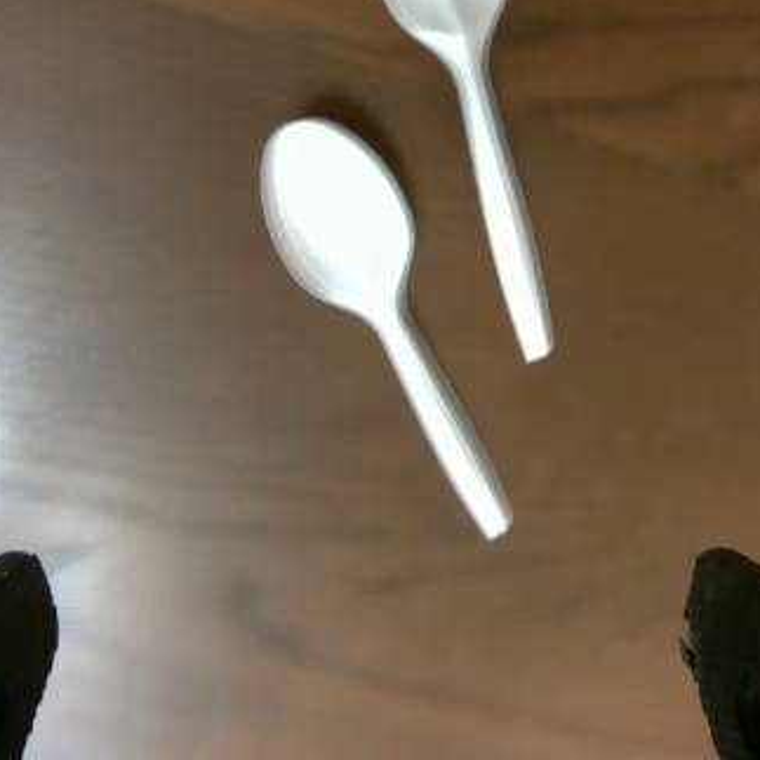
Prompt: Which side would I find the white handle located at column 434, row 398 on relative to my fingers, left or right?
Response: Pretty sure it's right.

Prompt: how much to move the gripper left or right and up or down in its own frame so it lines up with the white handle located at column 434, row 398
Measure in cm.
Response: It's 2.6 centimeters to the right and 5.9 centimeters down.

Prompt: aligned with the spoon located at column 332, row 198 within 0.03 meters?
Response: yep

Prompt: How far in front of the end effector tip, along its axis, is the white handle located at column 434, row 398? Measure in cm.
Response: About 15.8 centimeters.

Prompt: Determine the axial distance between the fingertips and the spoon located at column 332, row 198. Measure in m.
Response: Looks like 0.153 meters.

